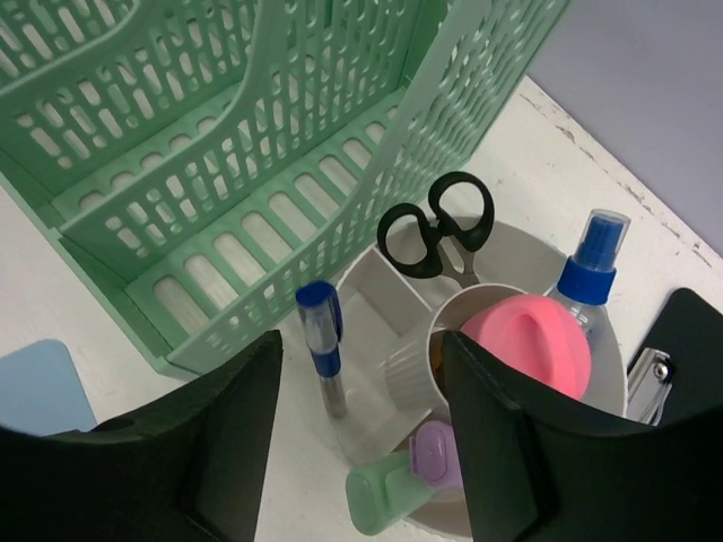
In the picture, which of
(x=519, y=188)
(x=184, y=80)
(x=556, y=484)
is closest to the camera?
(x=556, y=484)

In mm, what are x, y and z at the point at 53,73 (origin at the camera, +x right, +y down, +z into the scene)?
(-163, -104, 229)

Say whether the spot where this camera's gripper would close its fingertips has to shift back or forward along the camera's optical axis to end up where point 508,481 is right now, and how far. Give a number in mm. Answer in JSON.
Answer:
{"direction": "back", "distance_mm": 66}

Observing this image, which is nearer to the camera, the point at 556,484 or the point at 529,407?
the point at 556,484

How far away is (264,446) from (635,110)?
355 millimetres

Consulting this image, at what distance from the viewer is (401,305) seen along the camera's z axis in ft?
0.757

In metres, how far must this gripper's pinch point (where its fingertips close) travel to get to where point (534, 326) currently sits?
0.057

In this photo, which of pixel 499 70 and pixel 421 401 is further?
pixel 499 70

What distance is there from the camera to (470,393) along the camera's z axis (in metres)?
0.110

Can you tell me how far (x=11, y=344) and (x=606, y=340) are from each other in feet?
1.103

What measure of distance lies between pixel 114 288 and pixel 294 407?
125 millimetres

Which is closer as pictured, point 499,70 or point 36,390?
point 499,70

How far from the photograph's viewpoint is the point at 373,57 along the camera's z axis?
0.289m

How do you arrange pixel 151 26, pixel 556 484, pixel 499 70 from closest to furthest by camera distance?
pixel 556 484
pixel 499 70
pixel 151 26

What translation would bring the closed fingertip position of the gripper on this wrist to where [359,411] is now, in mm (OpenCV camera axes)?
(-2, 59, 118)

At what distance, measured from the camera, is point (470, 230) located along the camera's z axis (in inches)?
8.66

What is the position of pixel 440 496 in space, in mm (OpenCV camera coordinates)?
(31, 95, 188)

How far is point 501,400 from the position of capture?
3.42 inches

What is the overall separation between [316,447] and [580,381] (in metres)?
0.178

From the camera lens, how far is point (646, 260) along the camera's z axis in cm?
34.1

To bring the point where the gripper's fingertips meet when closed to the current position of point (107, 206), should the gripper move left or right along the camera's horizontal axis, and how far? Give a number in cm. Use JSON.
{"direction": "left", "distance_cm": 12.3}

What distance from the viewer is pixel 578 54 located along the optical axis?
337 mm

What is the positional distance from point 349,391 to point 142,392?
0.411ft

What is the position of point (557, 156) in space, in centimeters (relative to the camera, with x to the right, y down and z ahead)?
(15.5, -9.6, 36.0)

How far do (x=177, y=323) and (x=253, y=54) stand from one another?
0.166 metres

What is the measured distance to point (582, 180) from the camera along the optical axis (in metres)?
0.356

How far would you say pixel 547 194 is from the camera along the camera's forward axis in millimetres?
348
